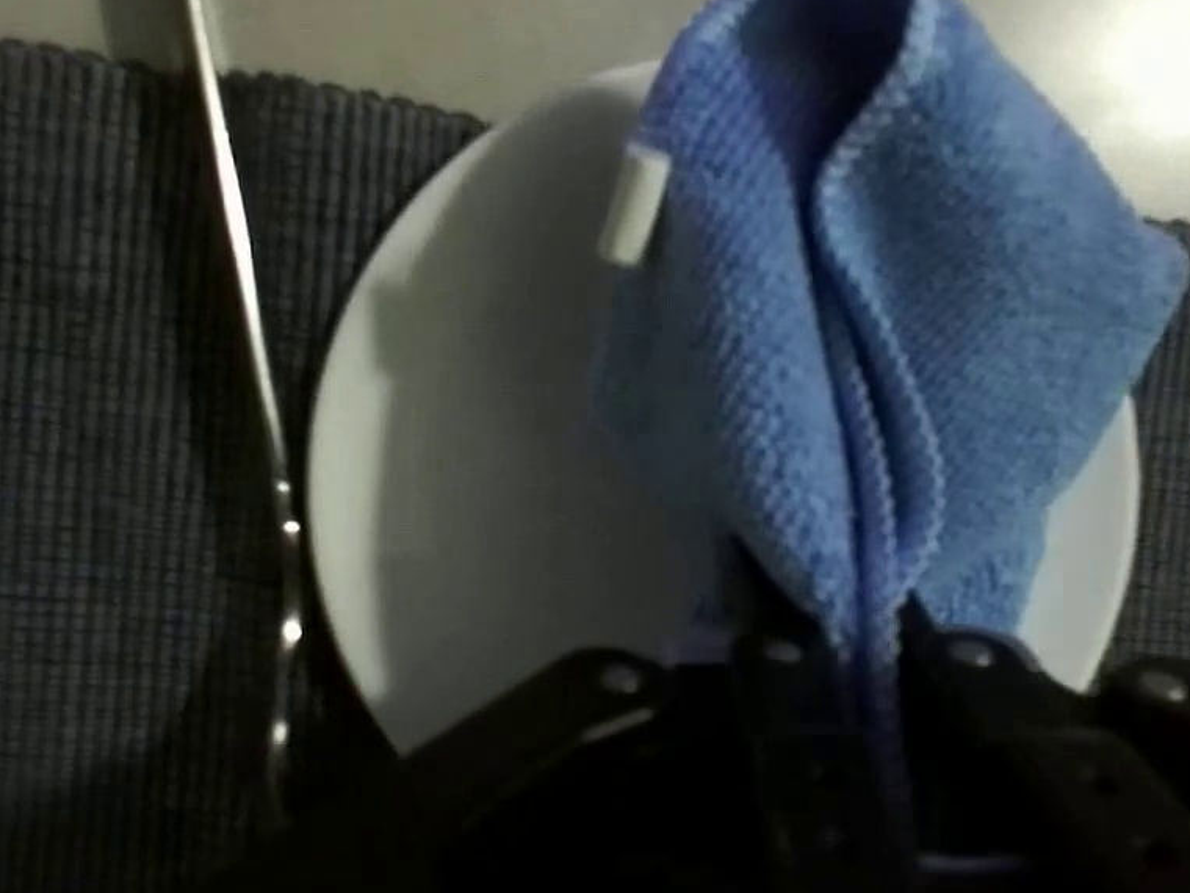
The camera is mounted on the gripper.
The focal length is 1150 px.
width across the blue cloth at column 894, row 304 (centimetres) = 7.0
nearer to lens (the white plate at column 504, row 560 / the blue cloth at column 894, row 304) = blue cloth
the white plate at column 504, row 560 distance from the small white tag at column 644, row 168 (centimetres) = 7.2
